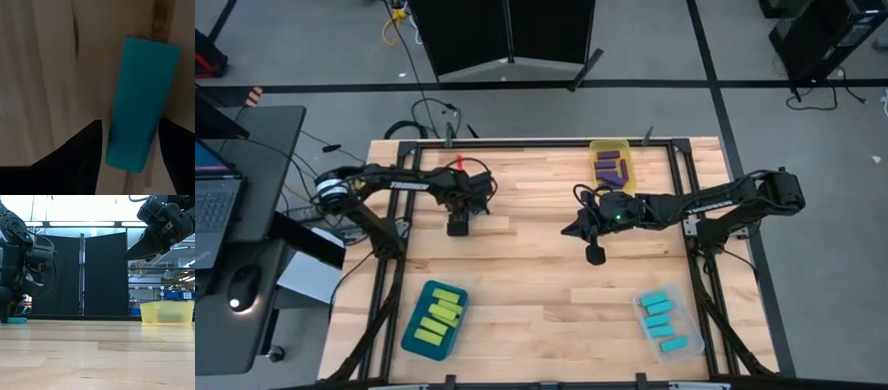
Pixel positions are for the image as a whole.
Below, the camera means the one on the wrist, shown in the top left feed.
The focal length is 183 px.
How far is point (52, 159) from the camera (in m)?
0.06
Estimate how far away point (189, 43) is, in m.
0.08
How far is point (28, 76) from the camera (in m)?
0.10
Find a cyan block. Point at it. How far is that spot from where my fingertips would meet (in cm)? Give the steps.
Where the fingertips would meet: pixel (132, 127), depth ≈ 11.0 cm
Cyan block: pixel (143, 99), depth ≈ 8.2 cm
Forward = object depth - fingertip depth = 8.2 - 11.0 = -2.8 cm
Right of the fingertips ≈ 0.2 cm
Down from the fingertips ≈ -1.7 cm
Straight-line distance = √(forward² + right² + down²) = √((-2.8)² + 0.2² + (-1.7)²) = 3.3 cm
